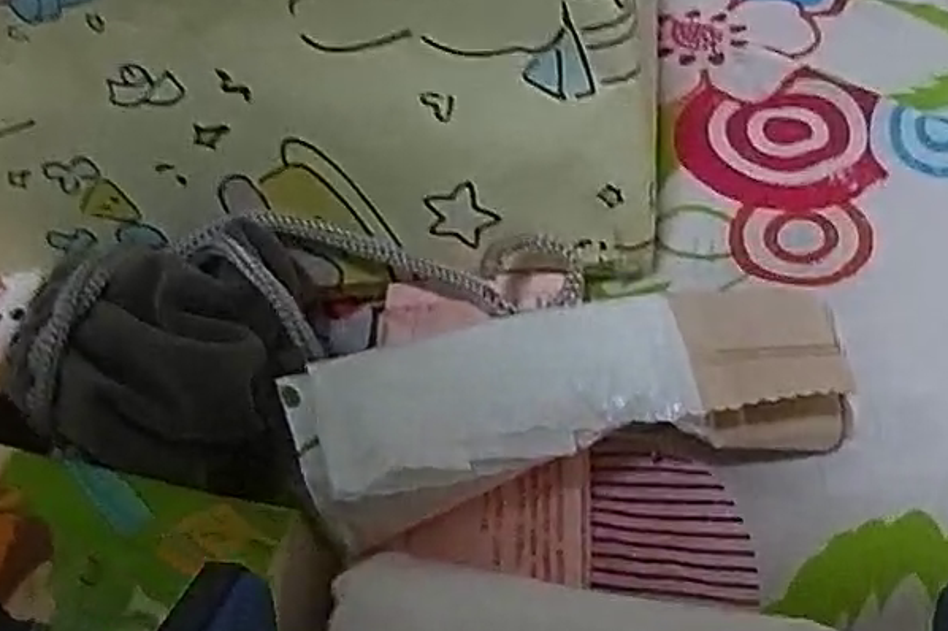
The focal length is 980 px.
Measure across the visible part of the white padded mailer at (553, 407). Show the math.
True size ≈ 8.5 cm
Edge pixels: (302, 464), (840, 344)
Size in the image = √((840 − 302)² + (464 − 344)²) = 551 px
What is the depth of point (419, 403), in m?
0.140
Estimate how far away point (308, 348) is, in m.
0.159
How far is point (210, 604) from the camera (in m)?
0.096
